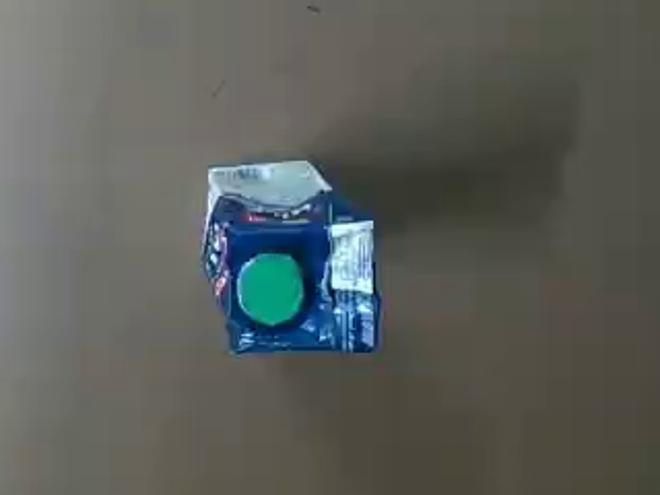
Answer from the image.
Query: Is it more than 30 centimeters from the camera to the milk carton at (289, 285)?
Options: Yes | No
Result: Yes
Query: Along the viewing direction, how far away is the surface at (339, 58)?
Options: 56 centimeters | 120 centimeters | 26 centimeters | 256 centimeters
Result: 56 centimeters
Query: Depth estimate for the surface at (425, 277), please.
Options: 276 centimeters | 128 centimeters | 60 centimeters | 593 centimeters
Result: 60 centimeters
Query: Who's closer to the camera, the surface at (370, 432) or the surface at (234, 248)?
Options: the surface at (370, 432) | the surface at (234, 248)
Result: the surface at (234, 248)
Query: I want to know how far the surface at (304, 370) is from the camera.
Options: 216 centimeters | 92 centimeters | 60 centimeters | 141 centimeters
Result: 60 centimeters
